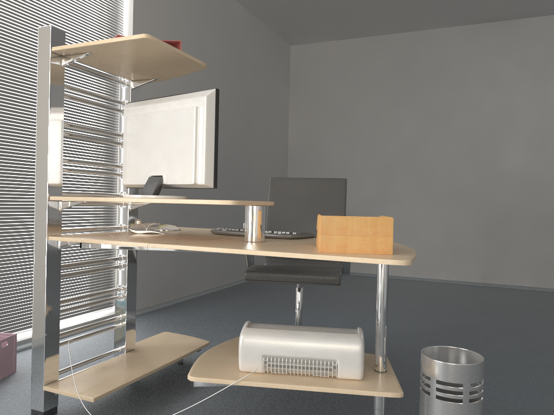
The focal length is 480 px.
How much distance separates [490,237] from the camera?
5.43m

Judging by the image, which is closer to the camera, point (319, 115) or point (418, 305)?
point (418, 305)

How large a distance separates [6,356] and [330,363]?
1671 mm

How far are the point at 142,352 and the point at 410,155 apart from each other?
4.33 m

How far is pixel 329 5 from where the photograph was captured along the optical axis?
16.6ft

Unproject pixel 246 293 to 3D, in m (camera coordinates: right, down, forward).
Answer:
(-0.29, 0.83, 4.64)

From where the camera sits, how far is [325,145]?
245 inches

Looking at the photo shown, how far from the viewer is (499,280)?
5.40 m

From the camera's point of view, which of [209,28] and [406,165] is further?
[406,165]

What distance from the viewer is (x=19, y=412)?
197 cm

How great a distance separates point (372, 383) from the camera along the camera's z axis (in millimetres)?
1619

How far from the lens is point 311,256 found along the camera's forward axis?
145 cm

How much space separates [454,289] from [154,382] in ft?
12.4

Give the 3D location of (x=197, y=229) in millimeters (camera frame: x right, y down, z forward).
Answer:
(-421, 118, 2529)

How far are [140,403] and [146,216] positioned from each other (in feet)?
6.27

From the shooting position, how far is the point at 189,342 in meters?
2.53

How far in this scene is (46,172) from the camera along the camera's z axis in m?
1.90

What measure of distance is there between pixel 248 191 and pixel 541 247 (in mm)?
3263

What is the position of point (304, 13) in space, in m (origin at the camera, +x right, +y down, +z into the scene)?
(0.31, -2.15, 5.32)

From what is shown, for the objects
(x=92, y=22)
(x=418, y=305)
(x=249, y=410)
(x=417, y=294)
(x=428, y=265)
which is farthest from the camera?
(x=428, y=265)

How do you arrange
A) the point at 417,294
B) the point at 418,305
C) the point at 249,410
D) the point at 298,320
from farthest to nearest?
1. the point at 417,294
2. the point at 418,305
3. the point at 298,320
4. the point at 249,410

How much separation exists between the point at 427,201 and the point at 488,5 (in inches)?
86.4
